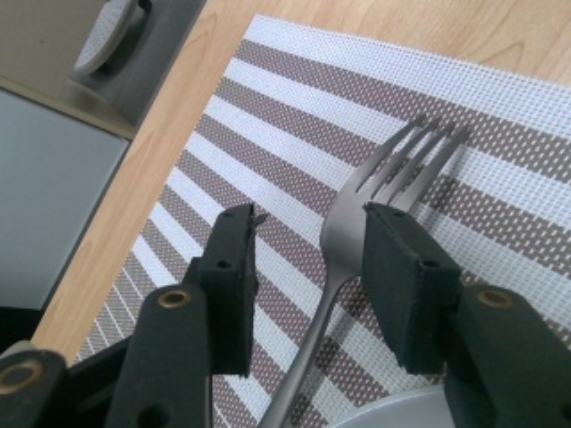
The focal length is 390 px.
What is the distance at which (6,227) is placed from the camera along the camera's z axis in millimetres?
1168

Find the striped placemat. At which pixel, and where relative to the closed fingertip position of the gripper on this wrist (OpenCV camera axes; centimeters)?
[516,152], offset (6.3, -2.6, 0.3)

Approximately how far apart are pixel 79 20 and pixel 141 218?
44.43 inches

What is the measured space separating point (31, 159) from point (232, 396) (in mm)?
1245

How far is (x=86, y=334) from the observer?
0.23 meters

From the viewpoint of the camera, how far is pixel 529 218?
111 mm

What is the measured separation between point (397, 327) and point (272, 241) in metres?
0.09

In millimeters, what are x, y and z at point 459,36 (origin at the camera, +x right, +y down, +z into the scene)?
(60, -62, 136)

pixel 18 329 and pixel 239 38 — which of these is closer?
pixel 239 38

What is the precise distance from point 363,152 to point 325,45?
5.8 centimetres

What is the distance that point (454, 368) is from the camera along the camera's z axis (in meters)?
0.07

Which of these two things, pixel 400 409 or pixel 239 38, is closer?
pixel 400 409

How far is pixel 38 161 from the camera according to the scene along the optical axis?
1143 millimetres

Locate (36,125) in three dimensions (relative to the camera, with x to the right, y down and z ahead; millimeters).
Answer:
(-728, -258, 1096)

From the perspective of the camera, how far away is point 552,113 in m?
0.11

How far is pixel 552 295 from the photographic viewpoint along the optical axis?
10.4 cm

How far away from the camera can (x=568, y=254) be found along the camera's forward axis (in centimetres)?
10.4

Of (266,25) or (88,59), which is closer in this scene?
(266,25)

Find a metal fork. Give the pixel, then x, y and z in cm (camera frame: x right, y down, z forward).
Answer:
[413, 164], at (3.8, -1.5, 11.6)
